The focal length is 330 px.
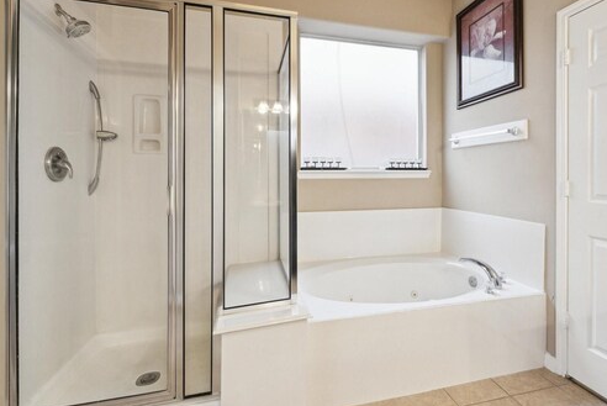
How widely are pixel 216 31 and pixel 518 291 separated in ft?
7.14

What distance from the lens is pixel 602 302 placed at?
154cm

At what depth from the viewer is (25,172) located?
5.12 feet

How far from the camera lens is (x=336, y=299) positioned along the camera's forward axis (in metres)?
2.40

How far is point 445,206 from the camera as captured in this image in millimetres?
2766

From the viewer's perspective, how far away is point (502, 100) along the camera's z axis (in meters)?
2.07

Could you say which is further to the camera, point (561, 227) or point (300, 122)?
point (300, 122)

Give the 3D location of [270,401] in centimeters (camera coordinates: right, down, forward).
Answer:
(-13, 84, 151)

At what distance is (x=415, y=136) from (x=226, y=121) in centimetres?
176

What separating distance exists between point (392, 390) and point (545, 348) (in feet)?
3.19

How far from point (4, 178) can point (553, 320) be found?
2.75 meters

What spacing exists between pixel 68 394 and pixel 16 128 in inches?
45.8

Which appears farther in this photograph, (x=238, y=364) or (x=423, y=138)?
(x=423, y=138)

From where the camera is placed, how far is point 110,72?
2118 mm

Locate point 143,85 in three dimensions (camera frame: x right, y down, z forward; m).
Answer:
(-0.97, -0.73, 2.09)

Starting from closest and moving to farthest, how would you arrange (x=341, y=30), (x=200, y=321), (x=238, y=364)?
(x=238, y=364) < (x=200, y=321) < (x=341, y=30)

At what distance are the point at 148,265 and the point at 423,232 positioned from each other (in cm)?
207

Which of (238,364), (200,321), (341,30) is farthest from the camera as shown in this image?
(341,30)

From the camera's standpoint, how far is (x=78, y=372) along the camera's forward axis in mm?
1814

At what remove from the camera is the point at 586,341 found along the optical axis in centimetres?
163

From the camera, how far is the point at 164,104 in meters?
1.87

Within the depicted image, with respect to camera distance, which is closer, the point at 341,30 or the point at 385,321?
the point at 385,321

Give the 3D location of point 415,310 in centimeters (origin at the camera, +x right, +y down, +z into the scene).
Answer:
(58, 54, 170)
